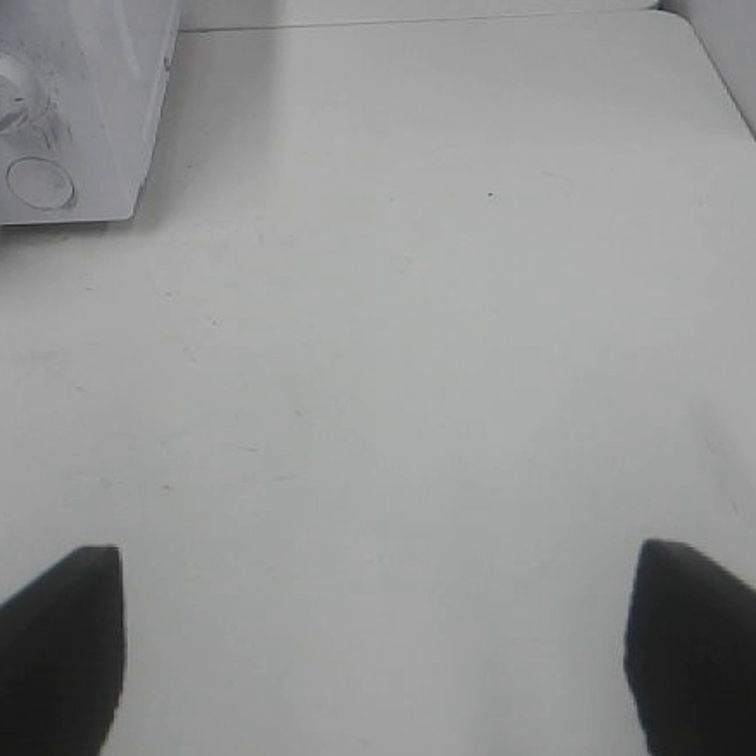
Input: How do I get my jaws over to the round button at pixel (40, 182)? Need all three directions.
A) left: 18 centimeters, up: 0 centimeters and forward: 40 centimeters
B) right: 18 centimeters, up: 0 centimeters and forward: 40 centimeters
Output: A
